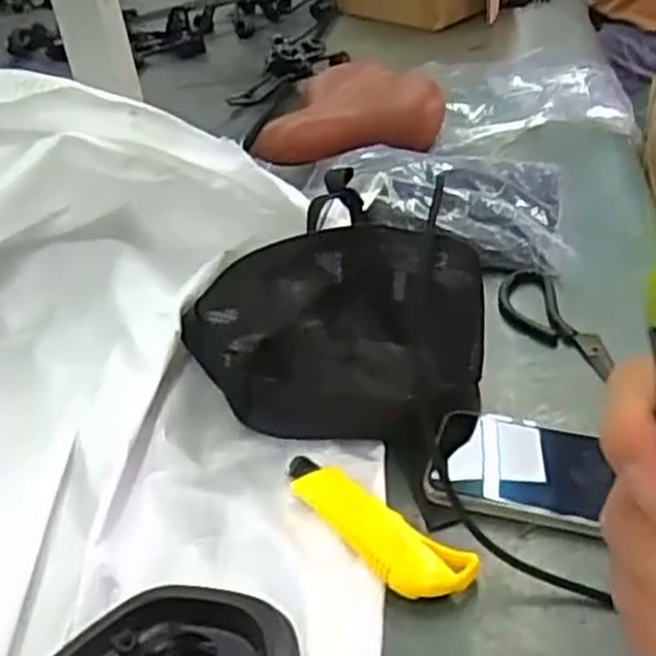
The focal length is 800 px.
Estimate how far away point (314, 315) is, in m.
0.537
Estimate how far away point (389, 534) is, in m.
0.496
